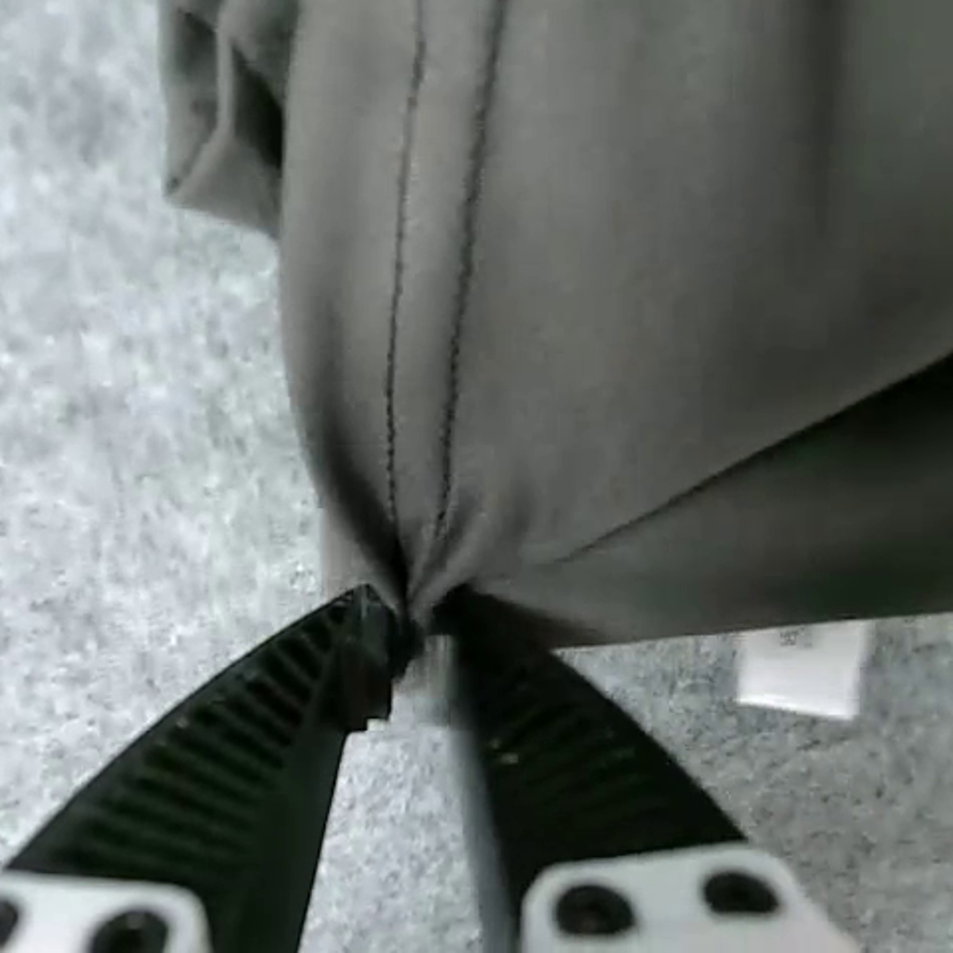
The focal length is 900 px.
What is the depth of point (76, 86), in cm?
10.3
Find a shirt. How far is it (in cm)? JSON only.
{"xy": [646, 298], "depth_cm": 10.8}
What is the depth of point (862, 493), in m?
0.117
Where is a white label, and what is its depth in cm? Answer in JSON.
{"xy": [799, 670], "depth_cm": 13.8}
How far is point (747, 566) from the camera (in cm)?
12.2
